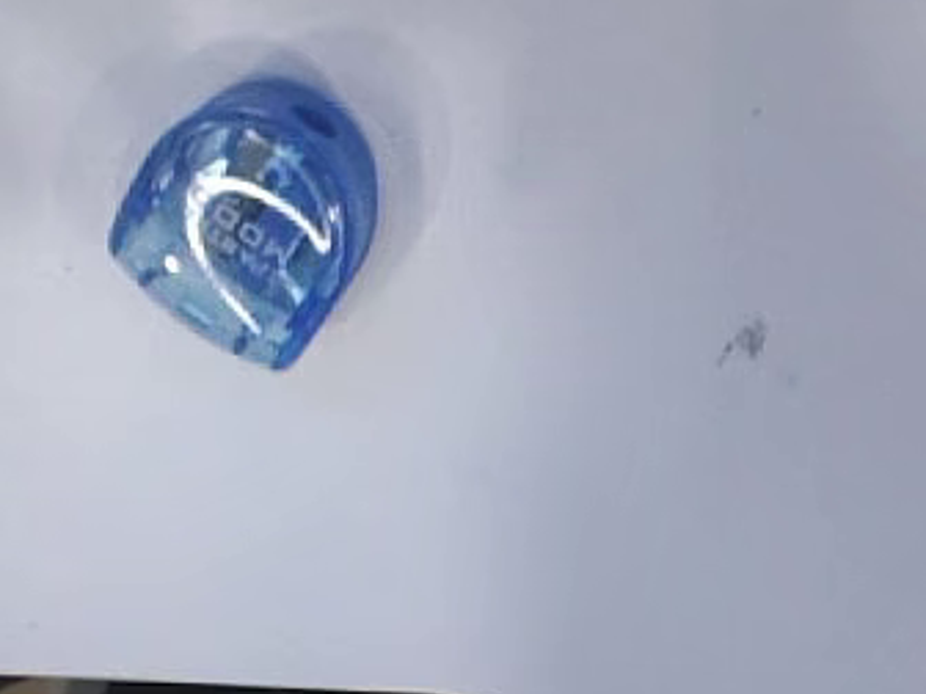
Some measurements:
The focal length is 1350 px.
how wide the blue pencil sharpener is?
About 3.5 cm

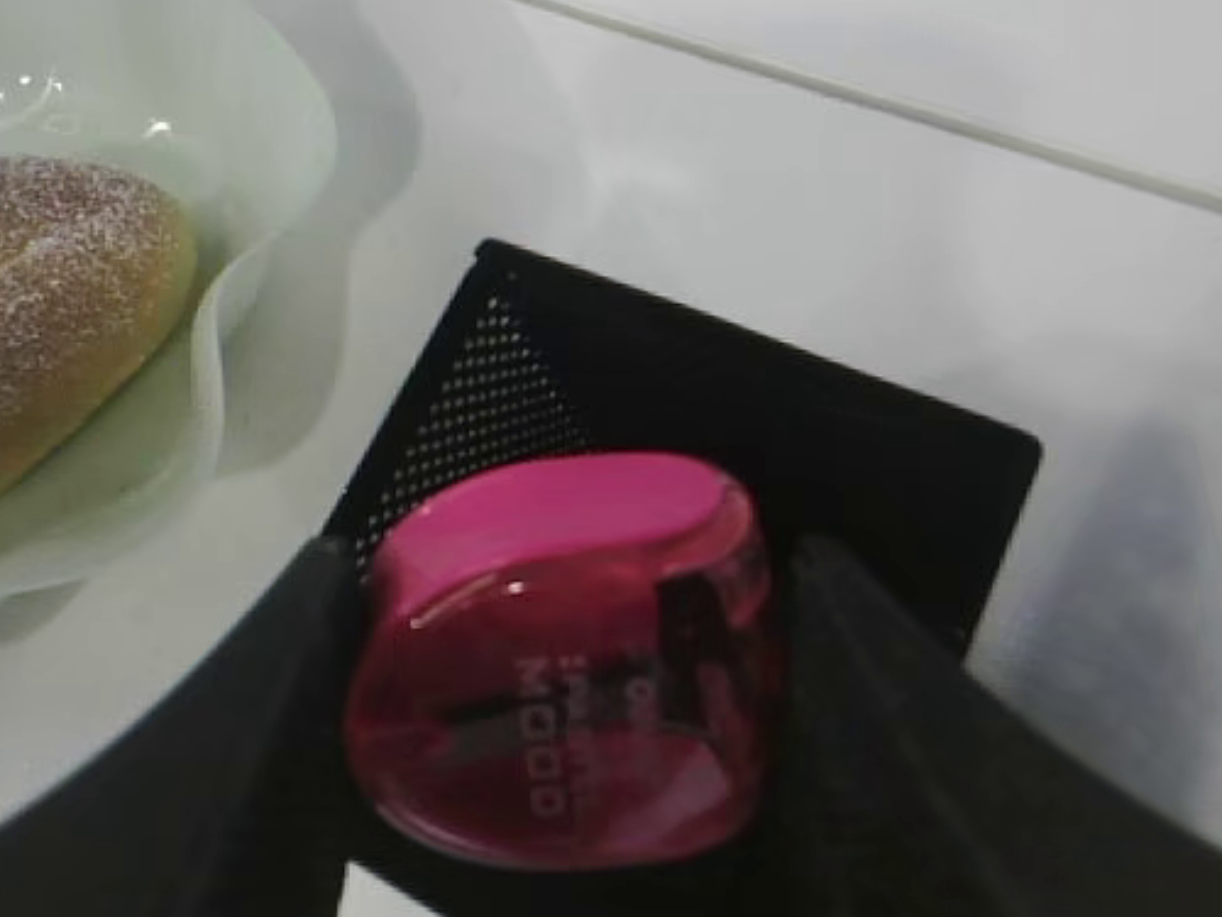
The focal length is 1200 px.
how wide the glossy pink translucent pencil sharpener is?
About 3.7 cm

